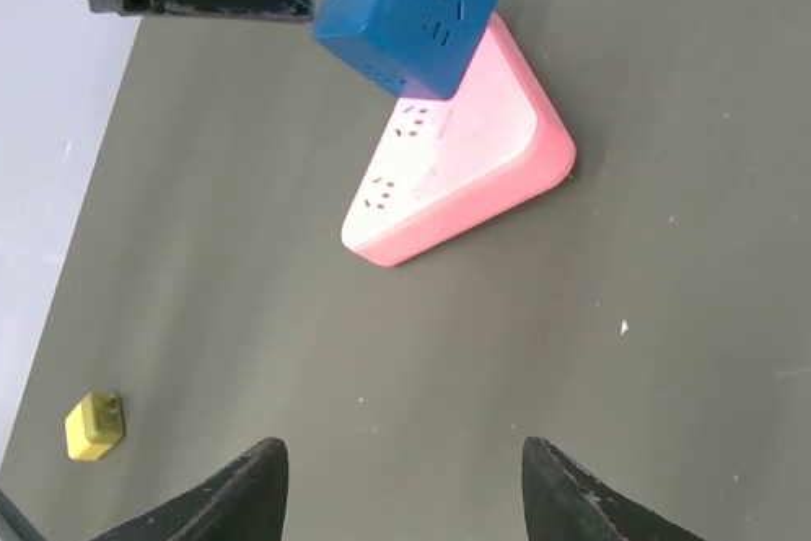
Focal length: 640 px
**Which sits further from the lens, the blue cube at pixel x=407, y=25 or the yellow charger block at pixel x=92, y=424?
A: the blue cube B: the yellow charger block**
B: the yellow charger block

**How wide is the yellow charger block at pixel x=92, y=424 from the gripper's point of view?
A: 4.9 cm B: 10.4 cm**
A: 4.9 cm

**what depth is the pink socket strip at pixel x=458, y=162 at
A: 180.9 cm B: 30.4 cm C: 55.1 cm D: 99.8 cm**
B: 30.4 cm

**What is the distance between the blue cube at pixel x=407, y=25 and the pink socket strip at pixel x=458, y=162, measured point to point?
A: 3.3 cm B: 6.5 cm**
B: 6.5 cm

